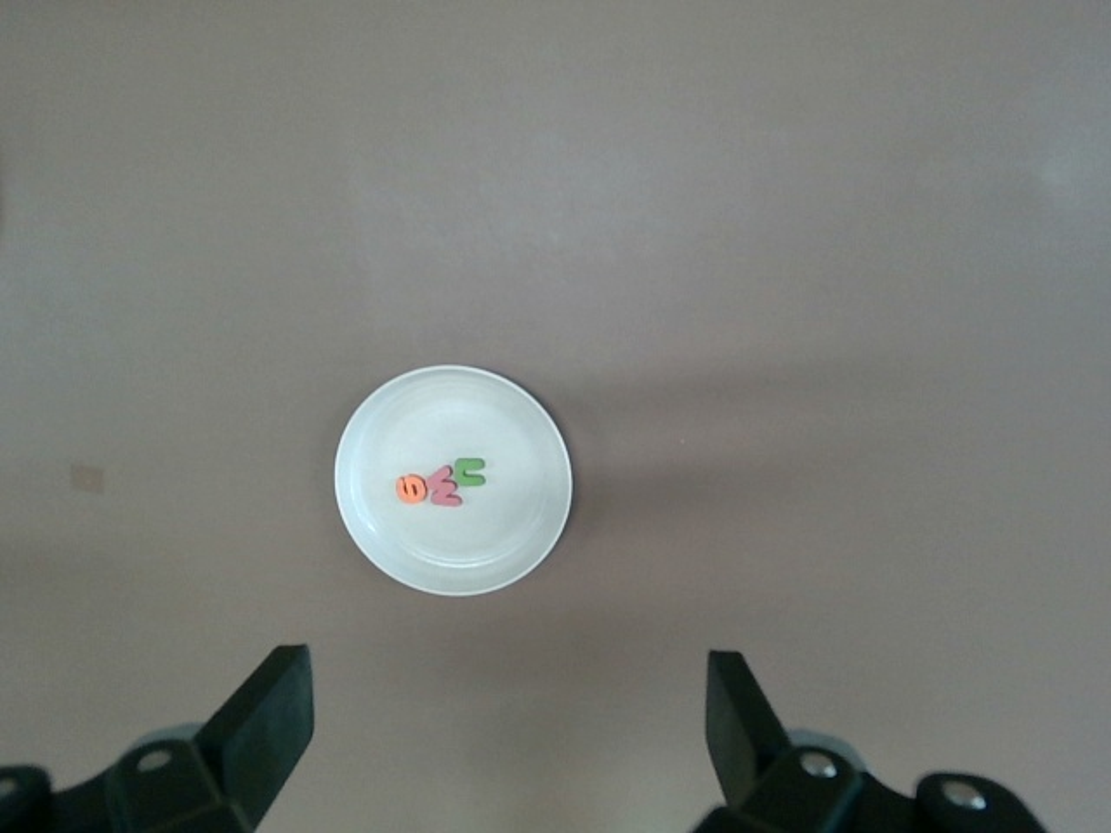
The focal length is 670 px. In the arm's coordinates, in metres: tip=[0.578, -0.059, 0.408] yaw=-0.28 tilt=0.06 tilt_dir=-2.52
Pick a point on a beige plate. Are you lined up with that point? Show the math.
Beige plate: at (502, 521)
Going straight down, the gripper lands at: (561, 410)
Offset right in the picture ≈ -0.051 m
Offset up in the picture ≈ -0.097 m
Picture right, in the arm's axes = (cos(yaw), sin(yaw)) = (cos(-0.28), sin(-0.28)) = (0.961, -0.276)
Picture up, in the arm's axes = (-sin(yaw), cos(yaw)) = (0.276, 0.961)
Move = offset right × picture right + offset up × picture up = -0.051 × (0.961, -0.276) + (-0.097) × (0.276, 0.961) = (-0.076, -0.079) m
Target = tip + move = (0.578, -0.059) + (-0.076, -0.079) = (0.502, -0.138) m
Distance to move = √((-0.076)² + (-0.079)²) = 0.110 m
Lined up (within 0.02 m)? 0.110 ≥ 0.02, so no
